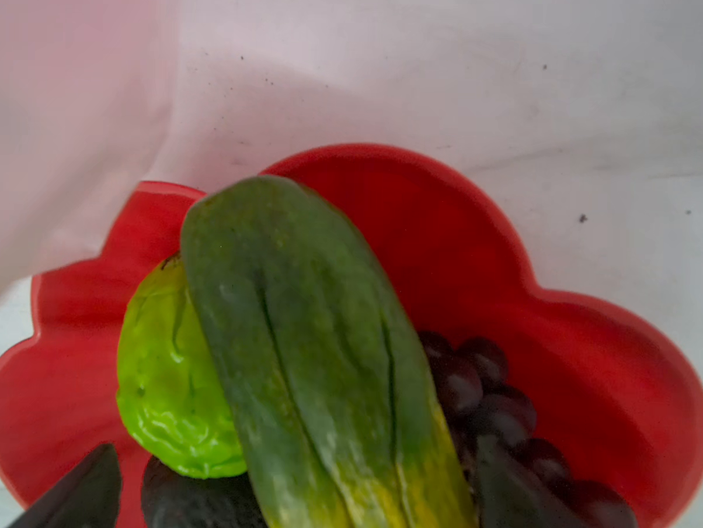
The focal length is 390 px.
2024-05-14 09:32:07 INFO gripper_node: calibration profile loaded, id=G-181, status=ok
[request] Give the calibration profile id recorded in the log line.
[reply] G-181
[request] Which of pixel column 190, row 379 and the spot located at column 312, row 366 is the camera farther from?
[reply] Pixel column 190, row 379
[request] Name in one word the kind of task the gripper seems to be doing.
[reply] Grasping
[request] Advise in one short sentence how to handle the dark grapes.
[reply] Grip them gently so they don't get crushed or pulled off the bunch.
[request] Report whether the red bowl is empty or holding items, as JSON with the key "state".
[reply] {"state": "holding items"}
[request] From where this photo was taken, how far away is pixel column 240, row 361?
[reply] 3.1 inches
